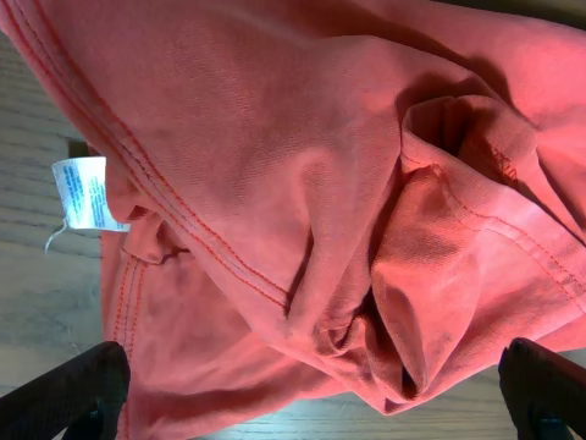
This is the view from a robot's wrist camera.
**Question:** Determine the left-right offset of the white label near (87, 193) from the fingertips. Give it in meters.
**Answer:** 0.087 m left to line up with the white label near (87, 193).

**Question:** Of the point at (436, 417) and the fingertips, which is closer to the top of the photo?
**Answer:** The fingertips are closer to the top edge than the point at (436, 417).

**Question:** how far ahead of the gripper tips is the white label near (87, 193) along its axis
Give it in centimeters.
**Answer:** 7.0 cm in the pointing direction.

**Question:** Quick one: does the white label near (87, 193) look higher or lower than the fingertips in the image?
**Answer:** In the image, the white label near (87, 193) appears higher than the fingertips.

